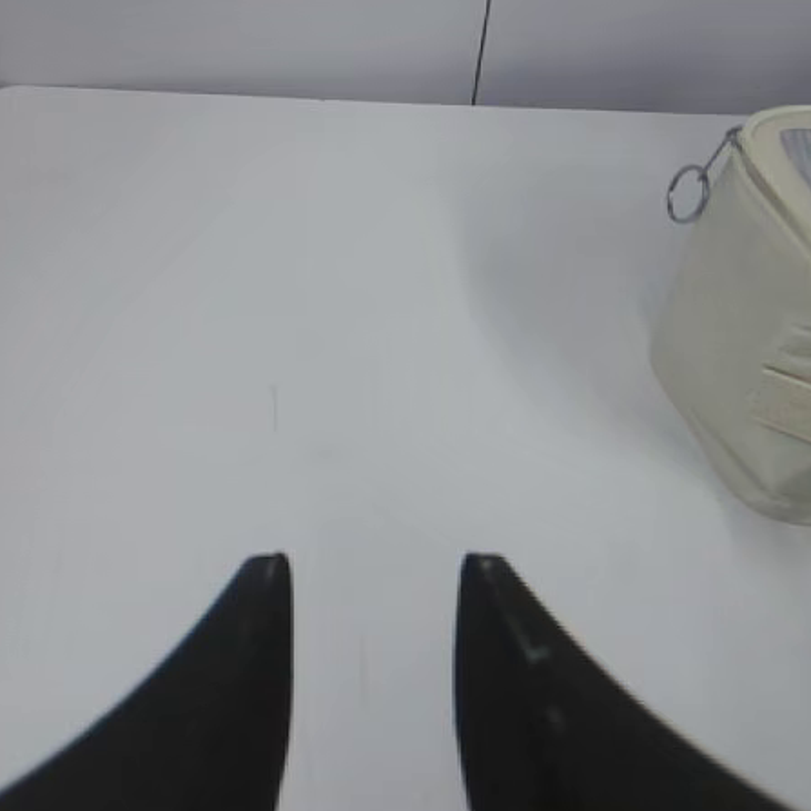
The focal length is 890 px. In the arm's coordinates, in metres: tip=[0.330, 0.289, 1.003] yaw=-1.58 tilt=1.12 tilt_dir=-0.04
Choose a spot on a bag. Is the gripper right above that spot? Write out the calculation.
Bag: at (808, 349)
Going straight down, the gripper lands: below the picture
Gap right in the picture: about 0.188 m
Gap up in the picture: about 0.201 m
Picture right, in the arm's axes = (cos(yaw), sin(yaw)) = (cos(-1.58), sin(-1.58)) = (-0.009, -1.000)
Picture up, in the arm's axes = (-sin(yaw), cos(yaw)) = (1.000, -0.009)
Move = gap right * picture right + gap up * picture up = 0.188 * (-0.009, -1.000) + 0.201 * (1.000, -0.009) = (0.199, -0.190) m
Target = tip + move = (0.330, 0.289) + (0.199, -0.190) = (0.529, 0.099) m
Length of the move = sqrt(0.199^2 + (-0.190)^2) = 0.275 m
Lined up (within 0.02 m)? 0.275 >= 0.02, so no
